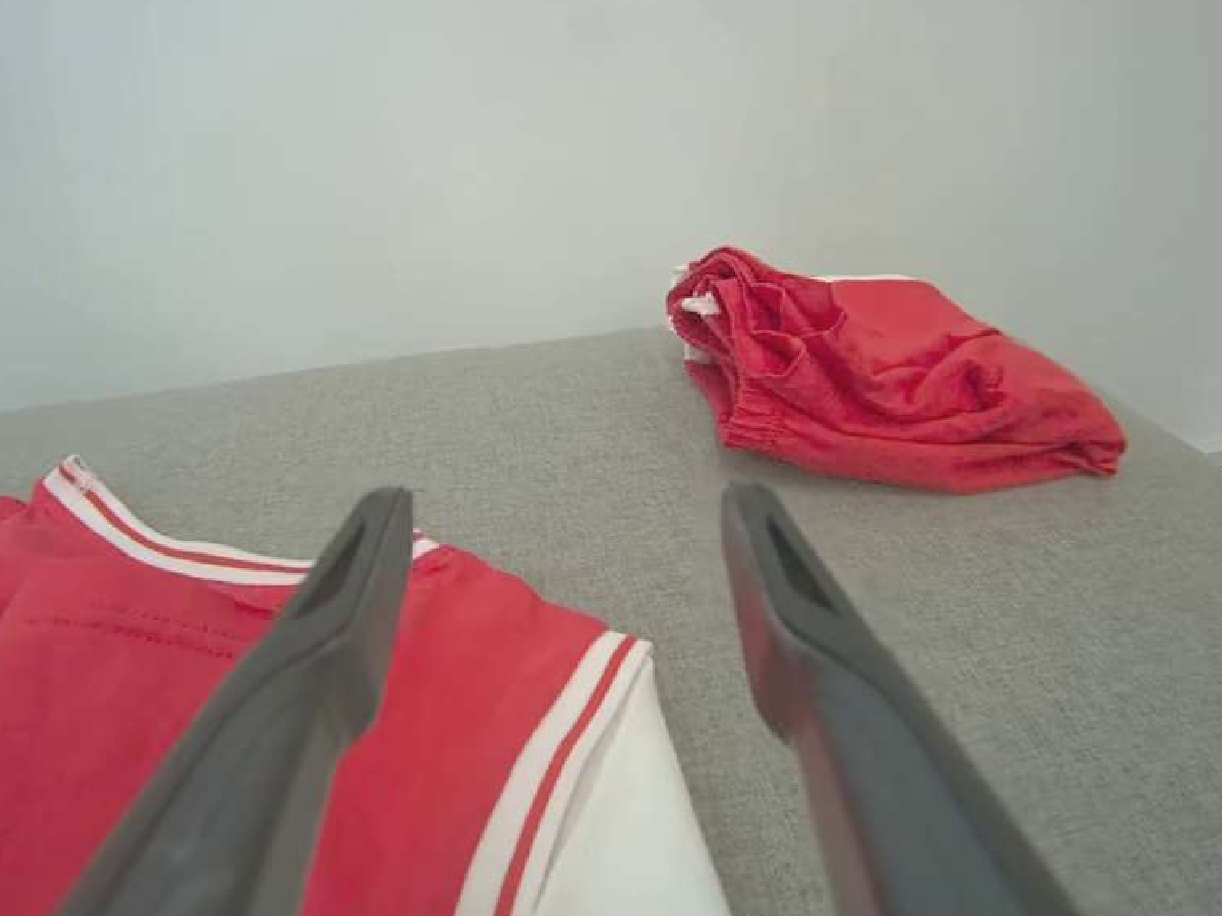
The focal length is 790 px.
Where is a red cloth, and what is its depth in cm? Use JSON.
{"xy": [859, 381], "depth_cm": 27.2}
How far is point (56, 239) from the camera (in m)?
0.502
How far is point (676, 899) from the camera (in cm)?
17.1
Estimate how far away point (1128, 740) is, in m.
0.200
